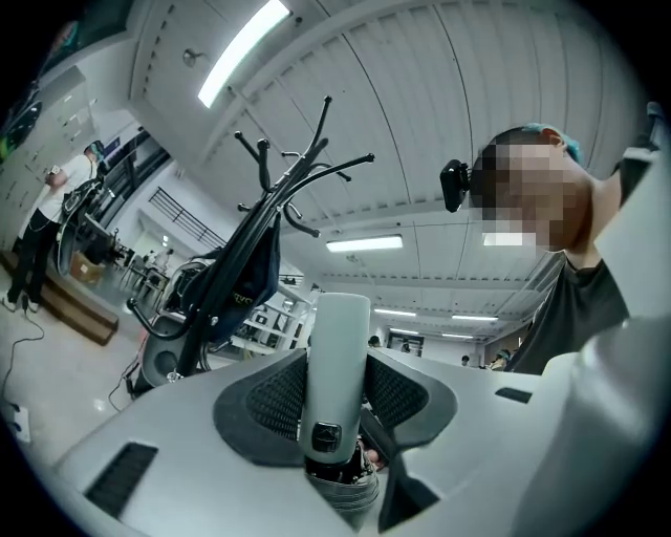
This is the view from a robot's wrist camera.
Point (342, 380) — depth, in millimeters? Roughly 88 mm.
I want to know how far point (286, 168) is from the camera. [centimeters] 178.9 cm.
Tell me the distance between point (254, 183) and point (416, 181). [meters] Somewhere around 2.268 m.
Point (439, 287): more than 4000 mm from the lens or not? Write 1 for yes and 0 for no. 0
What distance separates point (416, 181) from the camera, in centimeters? Close to 146.7 cm.
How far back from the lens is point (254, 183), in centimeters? Its depth is about 213.2 cm.
